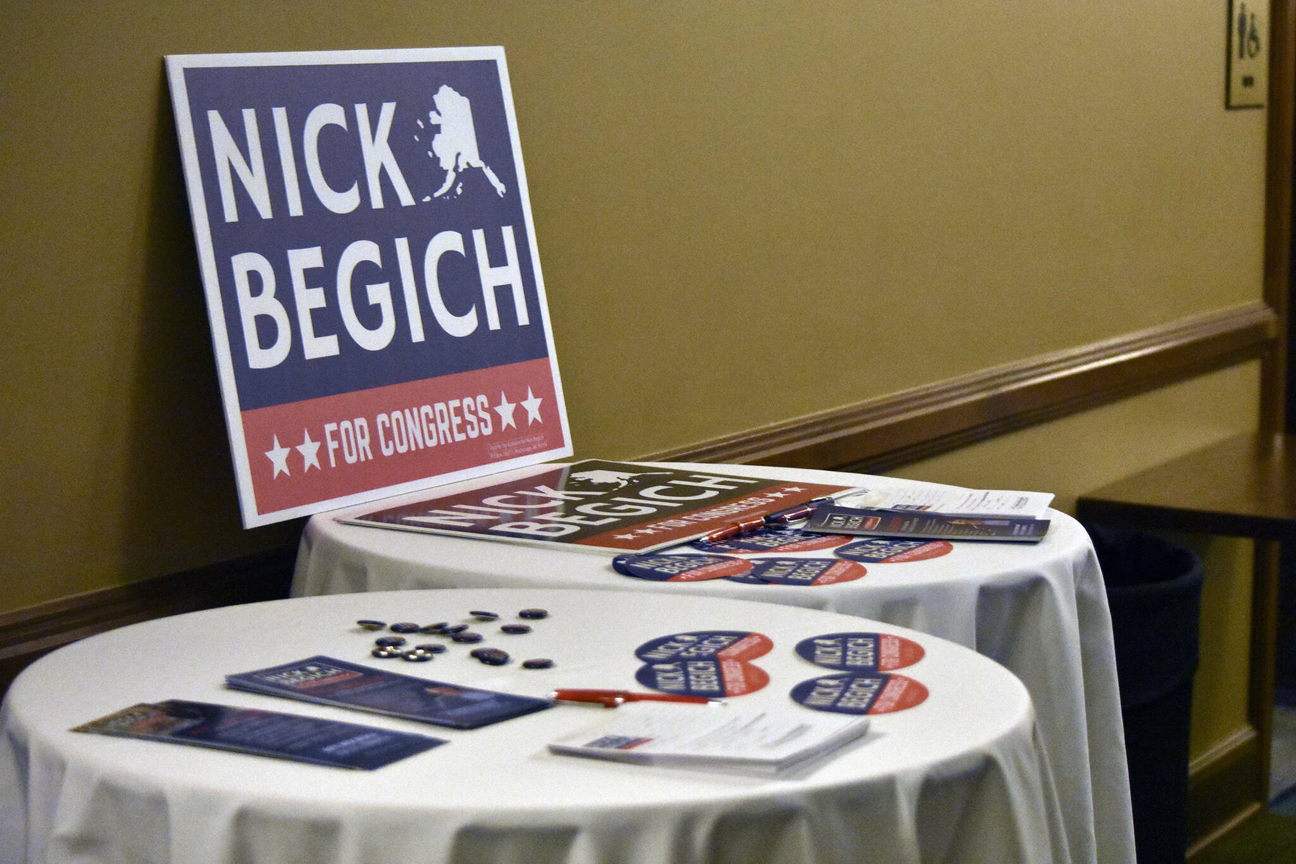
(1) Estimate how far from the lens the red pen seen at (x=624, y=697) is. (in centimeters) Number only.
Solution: 142.0
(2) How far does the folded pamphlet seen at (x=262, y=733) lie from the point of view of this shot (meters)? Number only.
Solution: 1.357
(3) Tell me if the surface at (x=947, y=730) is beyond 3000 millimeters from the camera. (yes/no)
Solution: no
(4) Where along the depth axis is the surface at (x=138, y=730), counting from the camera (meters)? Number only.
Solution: 1.371
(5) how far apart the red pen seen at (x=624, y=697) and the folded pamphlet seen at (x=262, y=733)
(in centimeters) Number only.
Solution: 23.7
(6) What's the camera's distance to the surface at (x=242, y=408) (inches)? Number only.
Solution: 72.3
